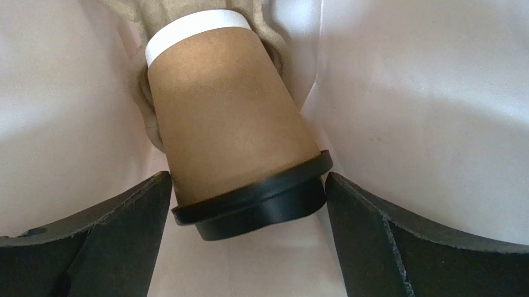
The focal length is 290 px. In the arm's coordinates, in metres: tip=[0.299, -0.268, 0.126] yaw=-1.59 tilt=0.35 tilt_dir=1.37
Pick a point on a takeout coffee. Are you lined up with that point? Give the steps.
Takeout coffee: at (229, 128)
Going straight down, the gripper lands at: (300, 67)
Gap right in the picture ≈ -0.009 m
Gap up in the picture ≈ 0.037 m, ignoring height (the point only appears below the landing spot because of the viewpoint)
Picture right, in the arm's axes = (cos(yaw), sin(yaw)) = (cos(-1.59), sin(-1.59)) = (-0.019, -1.000)
Picture up, in the arm's axes = (-sin(yaw), cos(yaw)) = (1.000, -0.019)
Move = gap right × picture right + gap up × picture up = -0.009 × (-0.019, -1.000) + 0.037 × (1.000, -0.019) = (0.037, 0.008) m
New position = tip + move = (0.299, -0.268) + (0.037, 0.008) = (0.336, -0.260) m
Distance to move = √(0.037² + 0.008²) = 0.038 m
Lined up (within 0.02 m)? 0.038 ≥ 0.02, so no
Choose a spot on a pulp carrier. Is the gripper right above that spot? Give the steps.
Pulp carrier: at (162, 2)
Going straight down, the gripper lands at: (300, 67)
Gap right in the picture ≈ -0.069 m
Gap up in the picture ≈ 0.063 m
Picture right, in the arm's axes = (cos(yaw), sin(yaw)) = (cos(-1.59), sin(-1.59)) = (-0.019, -1.000)
Picture up, in the arm's axes = (-sin(yaw), cos(yaw)) = (1.000, -0.019)
Move = gap right × picture right + gap up × picture up = -0.069 × (-0.019, -1.000) + 0.063 × (1.000, -0.019) = (0.064, 0.068) m
New position = tip + move = (0.299, -0.268) + (0.064, 0.068) = (0.363, -0.200) m
Distance to move = √(0.064² + 0.068²) = 0.093 m
Lined up (within 0.02 m)? 0.093 ≥ 0.02, so no
